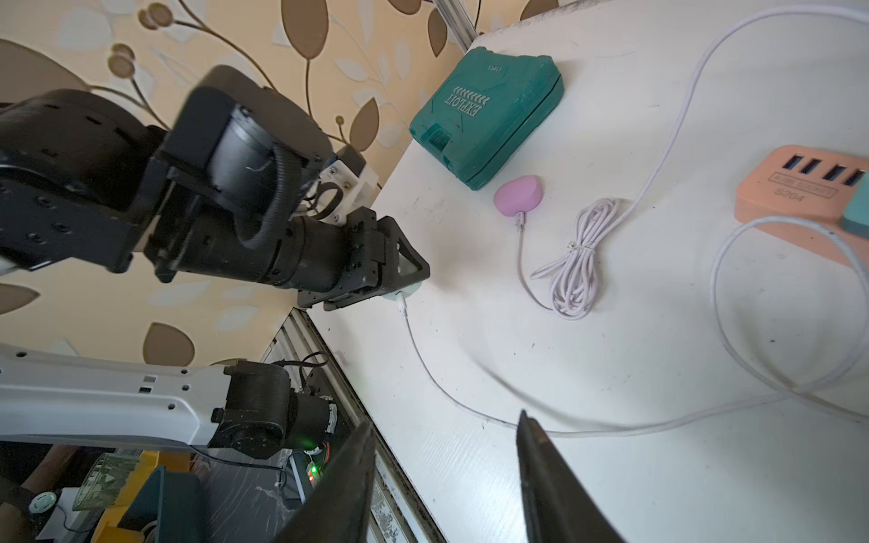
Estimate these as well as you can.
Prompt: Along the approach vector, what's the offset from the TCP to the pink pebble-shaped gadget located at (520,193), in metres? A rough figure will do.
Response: 0.31 metres

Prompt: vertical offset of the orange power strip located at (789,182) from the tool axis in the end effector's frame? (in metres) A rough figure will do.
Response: Up: 0.04 metres

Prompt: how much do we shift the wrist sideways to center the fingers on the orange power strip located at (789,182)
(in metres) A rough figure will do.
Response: Right: 0.24 metres

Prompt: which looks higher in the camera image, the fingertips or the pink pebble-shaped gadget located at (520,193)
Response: The pink pebble-shaped gadget located at (520,193)

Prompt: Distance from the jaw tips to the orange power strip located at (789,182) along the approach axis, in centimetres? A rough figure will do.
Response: 15 centimetres

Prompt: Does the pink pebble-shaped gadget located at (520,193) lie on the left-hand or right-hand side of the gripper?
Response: Right

